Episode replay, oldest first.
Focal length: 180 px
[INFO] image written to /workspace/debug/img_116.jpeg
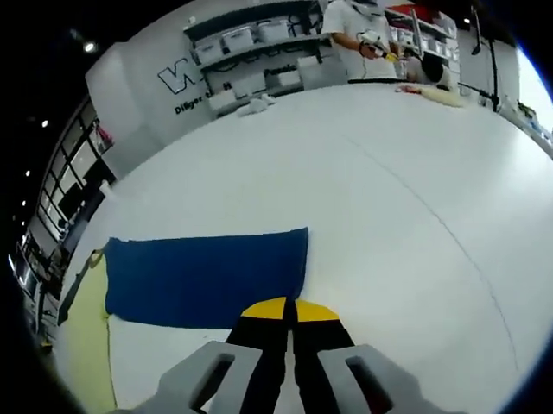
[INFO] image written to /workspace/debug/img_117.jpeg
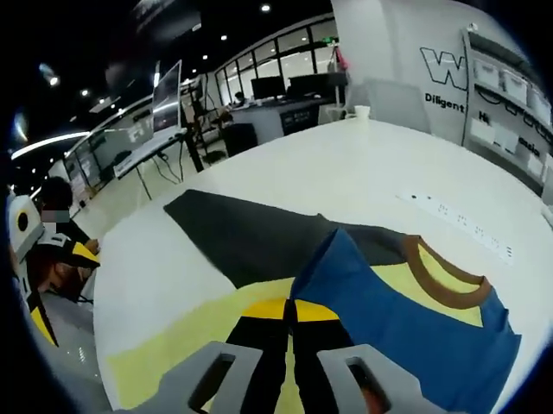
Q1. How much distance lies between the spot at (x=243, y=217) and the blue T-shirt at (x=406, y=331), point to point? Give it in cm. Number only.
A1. 26.3

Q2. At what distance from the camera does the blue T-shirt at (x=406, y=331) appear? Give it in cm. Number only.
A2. 11.7

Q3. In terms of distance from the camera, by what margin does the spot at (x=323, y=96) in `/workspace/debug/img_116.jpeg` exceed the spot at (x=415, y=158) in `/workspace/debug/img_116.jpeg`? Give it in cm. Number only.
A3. 39.6

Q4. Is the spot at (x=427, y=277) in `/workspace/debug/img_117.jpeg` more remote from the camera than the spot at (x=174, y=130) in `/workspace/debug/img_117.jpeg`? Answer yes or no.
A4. no

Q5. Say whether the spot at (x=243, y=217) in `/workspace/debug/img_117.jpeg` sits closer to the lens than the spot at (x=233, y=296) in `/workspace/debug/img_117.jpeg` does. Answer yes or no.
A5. no

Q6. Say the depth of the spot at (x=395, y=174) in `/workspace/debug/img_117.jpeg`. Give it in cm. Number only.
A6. 32.9

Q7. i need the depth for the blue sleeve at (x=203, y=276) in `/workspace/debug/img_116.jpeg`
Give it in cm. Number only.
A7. 16.7

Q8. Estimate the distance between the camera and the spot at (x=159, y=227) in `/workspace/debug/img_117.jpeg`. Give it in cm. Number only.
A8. 30.2

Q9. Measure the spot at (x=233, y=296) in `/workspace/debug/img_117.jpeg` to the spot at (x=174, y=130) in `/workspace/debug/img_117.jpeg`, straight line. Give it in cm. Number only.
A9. 53.7

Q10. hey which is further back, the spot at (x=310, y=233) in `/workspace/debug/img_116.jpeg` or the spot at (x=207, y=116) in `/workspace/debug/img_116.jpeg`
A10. spot at (x=207, y=116) in `/workspace/debug/img_116.jpeg`

